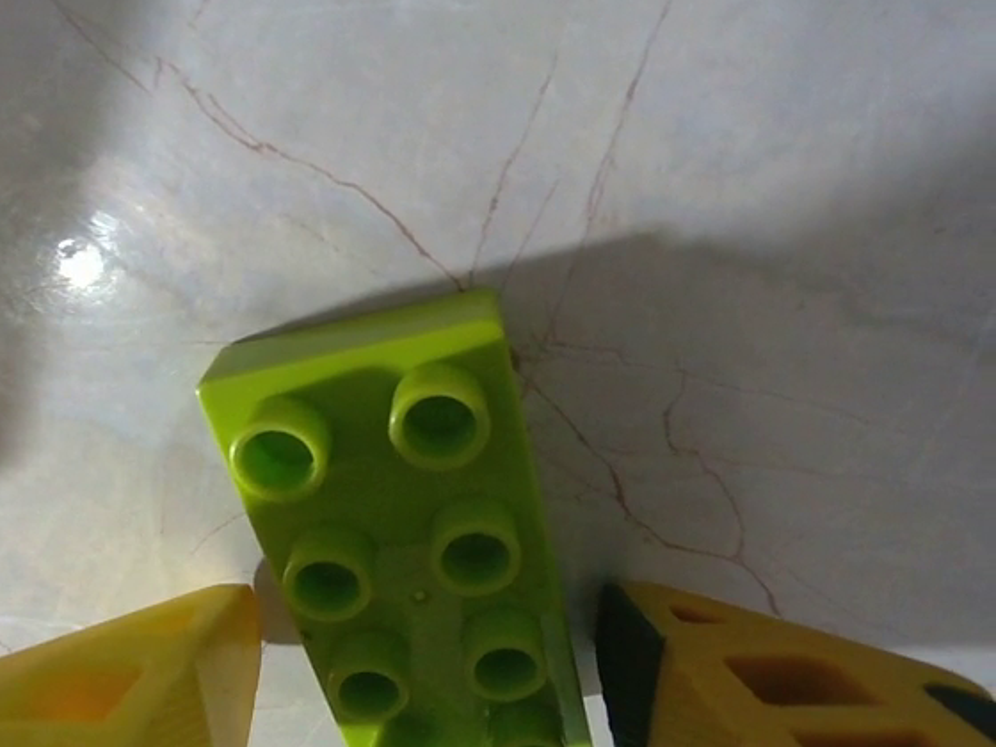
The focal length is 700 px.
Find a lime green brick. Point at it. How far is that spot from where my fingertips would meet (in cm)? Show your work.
Where the fingertips would meet: pixel (429, 621), depth ≈ 9.3 cm
Lime green brick: pixel (369, 431), depth ≈ 7.1 cm
Ahead = object depth − fingertip depth = 7.1 − 9.3 = -2.2 cm
Right of the fingertips ≈ -0.6 cm
Down from the fingertips ≈ -2.8 cm
Distance = √(ahead² + right² + down²) = √((-2.2)² + (-0.6)² + (-2.8)²) = 3.6 cm
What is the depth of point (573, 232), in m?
0.072
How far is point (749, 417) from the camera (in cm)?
8.0
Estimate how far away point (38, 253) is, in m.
0.074
